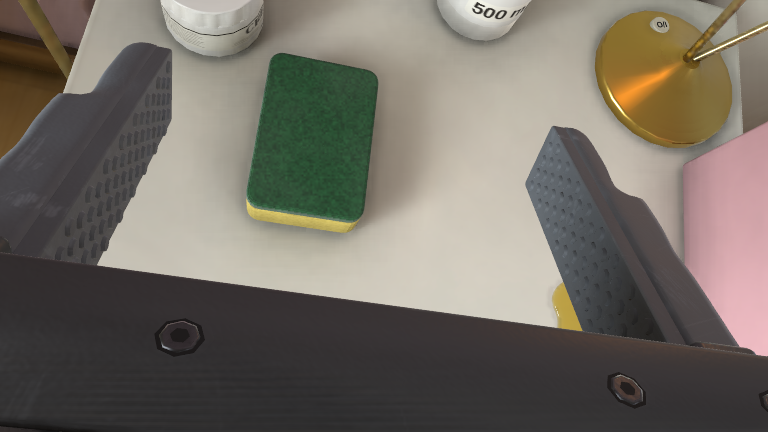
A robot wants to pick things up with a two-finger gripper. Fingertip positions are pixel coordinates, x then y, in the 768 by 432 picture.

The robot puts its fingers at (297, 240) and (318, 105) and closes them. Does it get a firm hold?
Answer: No

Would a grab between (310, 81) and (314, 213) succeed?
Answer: No

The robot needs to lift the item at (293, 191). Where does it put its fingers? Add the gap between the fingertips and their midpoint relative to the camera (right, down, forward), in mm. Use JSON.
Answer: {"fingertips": [[238, 137], [382, 162]], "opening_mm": 87, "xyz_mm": [-44, -40, 347]}

